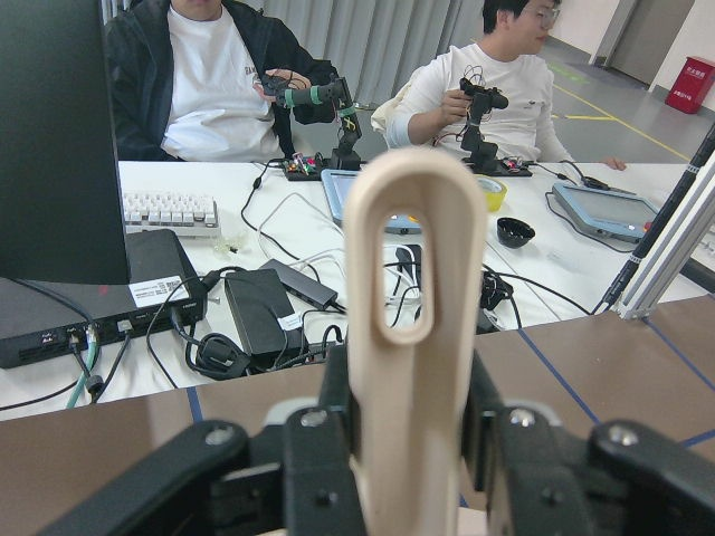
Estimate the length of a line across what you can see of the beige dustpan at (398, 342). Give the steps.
True span: about 3.1 cm
Edges: (349, 342), (472, 342)
Apparent span = 472 - 349 = 123 px
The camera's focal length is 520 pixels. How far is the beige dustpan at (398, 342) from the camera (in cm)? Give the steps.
Depth = focal length * true span / apparent span = 520 * 3.1 / 123 = 13.1 cm
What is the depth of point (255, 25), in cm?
138.2
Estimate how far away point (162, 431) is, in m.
0.57
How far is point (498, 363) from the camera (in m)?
0.77
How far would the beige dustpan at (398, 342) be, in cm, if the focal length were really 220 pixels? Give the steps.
Depth = focal length * true span / apparent span = 220 * 3.1 / 123 = 5.5 cm
